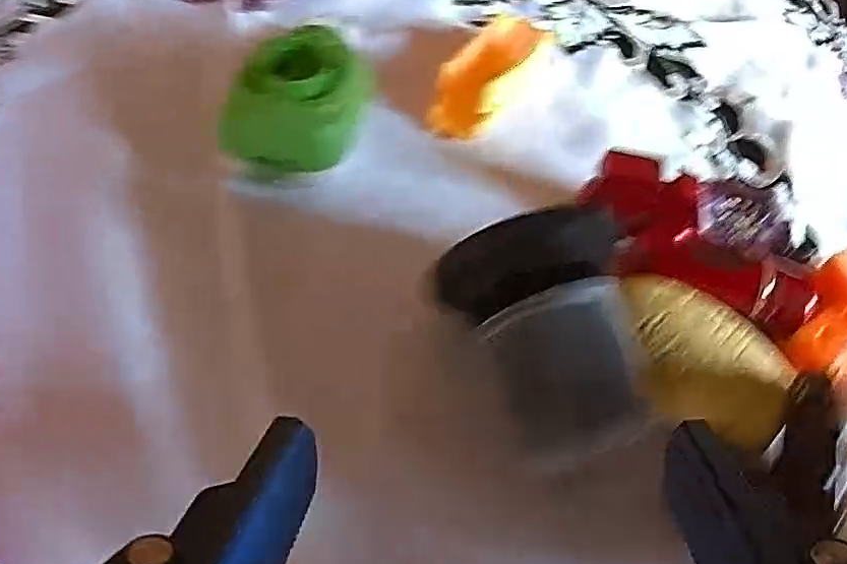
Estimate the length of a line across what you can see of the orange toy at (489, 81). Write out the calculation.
Real size: about 2.9 cm
Endpoints: (458, 51), (509, 100)
Apparent size = sqrt((509 - 458)^2 + (100 - 51)^2) = 71 px
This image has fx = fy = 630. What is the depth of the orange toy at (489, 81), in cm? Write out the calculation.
Depth = focal length * real size / apparent size = 630 * 2.9 / 71 = 25.7 cm
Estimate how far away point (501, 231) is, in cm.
16.6
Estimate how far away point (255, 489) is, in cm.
8.7
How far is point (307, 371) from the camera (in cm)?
17.9
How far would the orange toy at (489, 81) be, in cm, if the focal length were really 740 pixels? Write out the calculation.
Depth = focal length * real size / apparent size = 740 * 2.9 / 71 = 30.2 cm
